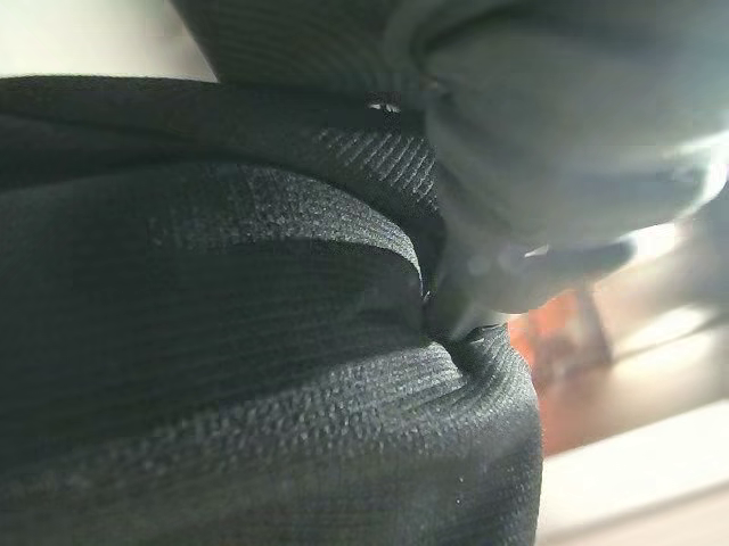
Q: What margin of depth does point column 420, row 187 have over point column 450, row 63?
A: Approximately 0.022 metres
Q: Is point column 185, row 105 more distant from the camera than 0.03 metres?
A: Yes
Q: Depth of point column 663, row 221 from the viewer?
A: Approximately 0.057 metres
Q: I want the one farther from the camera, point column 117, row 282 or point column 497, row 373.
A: Point column 497, row 373
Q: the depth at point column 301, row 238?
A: Approximately 0.064 metres
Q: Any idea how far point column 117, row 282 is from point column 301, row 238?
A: Approximately 0.029 metres
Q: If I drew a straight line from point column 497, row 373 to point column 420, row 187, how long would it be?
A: Approximately 0.044 metres
